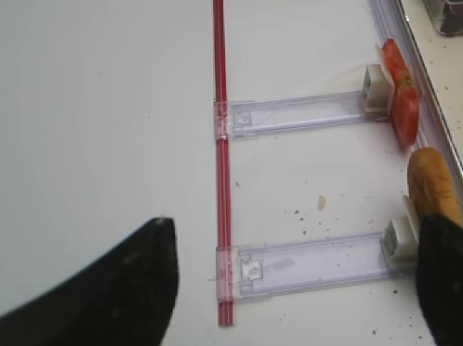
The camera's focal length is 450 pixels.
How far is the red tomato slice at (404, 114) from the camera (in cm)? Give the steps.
Actual span: about 4.8 cm
Opposite edges: (403, 148), (406, 87)
Apparent span = sqrt((406 - 403)^2 + (148 - 87)^2) = 61 px
Depth = focal length * actual span / apparent span = 450 * 4.8 / 61 = 35.4 cm
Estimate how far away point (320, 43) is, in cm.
45.7
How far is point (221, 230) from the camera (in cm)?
34.9
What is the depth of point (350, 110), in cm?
40.8
